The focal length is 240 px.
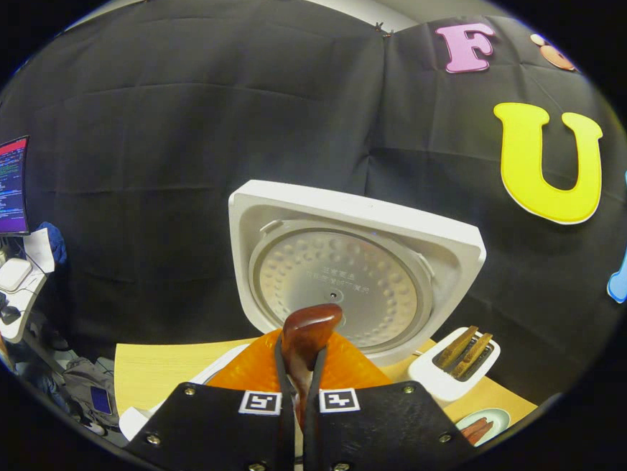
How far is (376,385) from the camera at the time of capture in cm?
7.7

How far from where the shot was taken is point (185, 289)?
32.11 inches

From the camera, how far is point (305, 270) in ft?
0.704

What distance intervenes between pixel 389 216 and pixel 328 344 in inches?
4.26

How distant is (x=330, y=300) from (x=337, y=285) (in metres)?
0.024

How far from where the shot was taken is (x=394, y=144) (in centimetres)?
62.7

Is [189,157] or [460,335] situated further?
[189,157]

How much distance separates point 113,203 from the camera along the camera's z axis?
57.7 cm

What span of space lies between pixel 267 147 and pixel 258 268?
0.675 meters

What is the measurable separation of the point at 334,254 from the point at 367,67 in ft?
2.797

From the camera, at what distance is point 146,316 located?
75.3 centimetres

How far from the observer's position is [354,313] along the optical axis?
0.709 feet

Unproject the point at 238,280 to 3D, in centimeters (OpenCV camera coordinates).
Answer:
(-8.5, 5.9, 24.6)

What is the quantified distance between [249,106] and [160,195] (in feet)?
1.571

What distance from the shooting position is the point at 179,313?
82.7 centimetres

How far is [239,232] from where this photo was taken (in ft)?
0.690

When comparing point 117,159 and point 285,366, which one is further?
point 117,159

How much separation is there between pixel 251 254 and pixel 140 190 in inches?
26.95

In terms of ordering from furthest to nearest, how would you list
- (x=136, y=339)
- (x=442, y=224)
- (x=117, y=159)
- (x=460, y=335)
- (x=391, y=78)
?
(x=136, y=339), (x=391, y=78), (x=117, y=159), (x=460, y=335), (x=442, y=224)

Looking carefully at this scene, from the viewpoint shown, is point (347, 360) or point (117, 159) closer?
point (347, 360)

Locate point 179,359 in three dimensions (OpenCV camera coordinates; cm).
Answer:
(-28.9, 31.4, 37.3)

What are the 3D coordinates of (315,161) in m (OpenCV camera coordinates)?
(0.011, -0.308, 0.805)

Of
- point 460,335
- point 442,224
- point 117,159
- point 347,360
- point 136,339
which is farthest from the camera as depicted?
point 136,339
